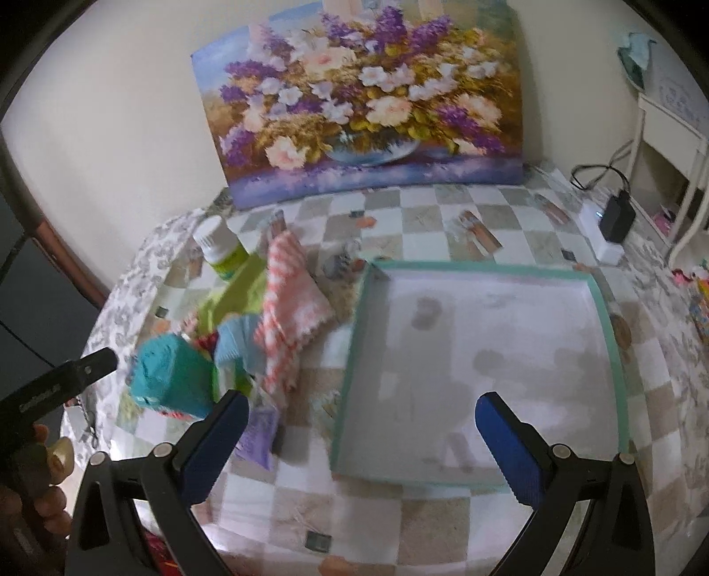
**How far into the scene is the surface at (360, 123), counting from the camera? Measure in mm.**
392

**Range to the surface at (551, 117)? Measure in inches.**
14

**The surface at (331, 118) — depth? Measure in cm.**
39

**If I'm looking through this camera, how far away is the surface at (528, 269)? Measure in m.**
0.28

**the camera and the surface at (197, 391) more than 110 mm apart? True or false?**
true

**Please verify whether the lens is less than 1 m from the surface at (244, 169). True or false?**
true

